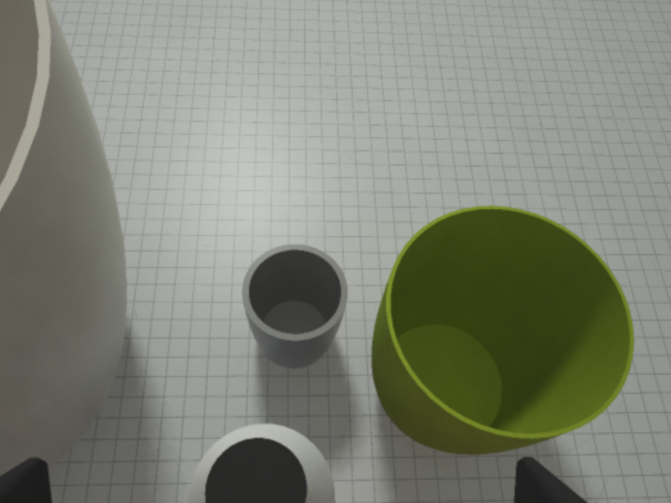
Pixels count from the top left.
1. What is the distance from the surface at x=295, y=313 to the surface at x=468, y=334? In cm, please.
10.0 cm
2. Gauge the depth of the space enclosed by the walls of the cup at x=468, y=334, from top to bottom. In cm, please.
10.3 cm
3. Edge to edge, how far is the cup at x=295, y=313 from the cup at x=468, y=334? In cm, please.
1.5 cm
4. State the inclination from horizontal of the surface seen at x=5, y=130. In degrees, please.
77°
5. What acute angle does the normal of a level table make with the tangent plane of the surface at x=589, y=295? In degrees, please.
1°
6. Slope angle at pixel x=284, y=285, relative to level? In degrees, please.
85°
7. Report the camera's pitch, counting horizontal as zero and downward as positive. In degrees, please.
61°
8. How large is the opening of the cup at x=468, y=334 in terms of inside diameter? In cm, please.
9.1 cm
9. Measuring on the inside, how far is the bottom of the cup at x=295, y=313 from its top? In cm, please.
5.5 cm
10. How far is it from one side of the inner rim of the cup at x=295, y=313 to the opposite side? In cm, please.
4.4 cm
